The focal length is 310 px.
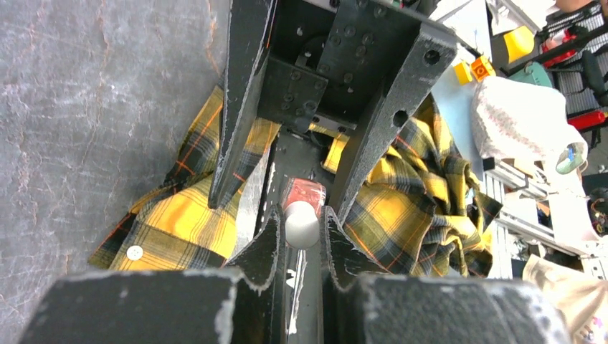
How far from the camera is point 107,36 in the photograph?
1.134ft

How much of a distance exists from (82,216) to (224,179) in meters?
0.217

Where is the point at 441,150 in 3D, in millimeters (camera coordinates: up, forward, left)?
(37, 510, -218)

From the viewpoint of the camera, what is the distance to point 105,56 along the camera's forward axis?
339 millimetres

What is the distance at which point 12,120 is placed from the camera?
28.3cm

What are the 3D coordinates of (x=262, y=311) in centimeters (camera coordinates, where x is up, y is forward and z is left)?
(-1.8, 4.1, 0.6)

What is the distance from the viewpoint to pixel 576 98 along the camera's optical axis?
3.431m

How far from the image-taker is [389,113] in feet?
0.524

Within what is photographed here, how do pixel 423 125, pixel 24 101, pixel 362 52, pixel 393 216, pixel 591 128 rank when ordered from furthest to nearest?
pixel 591 128
pixel 423 125
pixel 393 216
pixel 24 101
pixel 362 52

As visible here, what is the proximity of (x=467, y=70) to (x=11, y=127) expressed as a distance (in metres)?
0.827

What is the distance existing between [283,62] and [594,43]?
4.356 metres

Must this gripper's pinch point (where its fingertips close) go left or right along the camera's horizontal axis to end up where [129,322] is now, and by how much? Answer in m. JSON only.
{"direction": "left", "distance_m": 0.016}

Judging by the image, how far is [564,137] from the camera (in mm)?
605

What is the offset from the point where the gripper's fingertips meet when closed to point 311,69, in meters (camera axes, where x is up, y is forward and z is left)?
(0.080, 0.036, -0.003)

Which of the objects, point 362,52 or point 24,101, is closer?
point 362,52

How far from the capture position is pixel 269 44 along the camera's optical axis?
169 millimetres

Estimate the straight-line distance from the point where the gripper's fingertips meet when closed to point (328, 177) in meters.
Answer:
0.308

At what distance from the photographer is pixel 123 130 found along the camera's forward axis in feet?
1.086

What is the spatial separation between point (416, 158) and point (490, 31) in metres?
1.132

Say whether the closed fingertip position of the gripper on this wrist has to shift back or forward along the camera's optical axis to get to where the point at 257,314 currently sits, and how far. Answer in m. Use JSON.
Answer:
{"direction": "back", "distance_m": 0.111}

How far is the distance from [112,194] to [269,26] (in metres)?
0.256

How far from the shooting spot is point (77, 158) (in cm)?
30.2

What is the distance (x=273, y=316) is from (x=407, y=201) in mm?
404

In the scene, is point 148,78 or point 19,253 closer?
point 19,253

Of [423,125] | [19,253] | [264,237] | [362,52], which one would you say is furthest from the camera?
[423,125]

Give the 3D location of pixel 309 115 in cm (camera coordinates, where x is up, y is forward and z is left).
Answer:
(3.8, 20.8, 0.0)
